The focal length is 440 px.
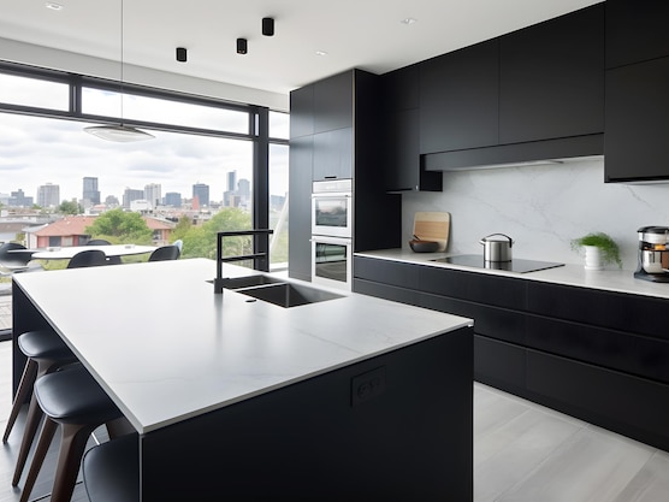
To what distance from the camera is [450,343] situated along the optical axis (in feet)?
5.03

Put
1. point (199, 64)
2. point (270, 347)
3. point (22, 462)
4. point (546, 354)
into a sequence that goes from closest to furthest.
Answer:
1. point (270, 347)
2. point (22, 462)
3. point (546, 354)
4. point (199, 64)

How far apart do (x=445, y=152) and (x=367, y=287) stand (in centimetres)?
137

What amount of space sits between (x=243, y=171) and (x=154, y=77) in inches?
53.4

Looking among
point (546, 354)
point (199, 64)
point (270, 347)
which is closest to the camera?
point (270, 347)

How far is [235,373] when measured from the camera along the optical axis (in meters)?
1.14

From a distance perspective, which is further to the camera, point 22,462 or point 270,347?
point 22,462

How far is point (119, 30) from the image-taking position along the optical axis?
3.41m

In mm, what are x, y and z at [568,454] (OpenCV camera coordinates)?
(1200, 1042, 2237)

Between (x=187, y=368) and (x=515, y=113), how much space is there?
114 inches

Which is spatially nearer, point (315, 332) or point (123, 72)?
point (315, 332)

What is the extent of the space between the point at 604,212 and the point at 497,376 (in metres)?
1.36

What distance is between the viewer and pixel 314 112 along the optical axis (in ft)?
15.2

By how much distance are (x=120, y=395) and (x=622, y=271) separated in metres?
3.04

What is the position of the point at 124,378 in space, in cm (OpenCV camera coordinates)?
(-52, 32, 112)

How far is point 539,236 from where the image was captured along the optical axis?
3.44 m

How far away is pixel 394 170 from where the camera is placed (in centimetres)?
417

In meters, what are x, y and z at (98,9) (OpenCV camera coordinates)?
(-1.58, -1.62, 3.03)

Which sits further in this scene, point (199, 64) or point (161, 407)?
point (199, 64)

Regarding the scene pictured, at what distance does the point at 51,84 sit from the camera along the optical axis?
158 inches

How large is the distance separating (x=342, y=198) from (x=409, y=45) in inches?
57.2

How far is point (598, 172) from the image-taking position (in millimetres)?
3029

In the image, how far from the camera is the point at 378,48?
362 cm
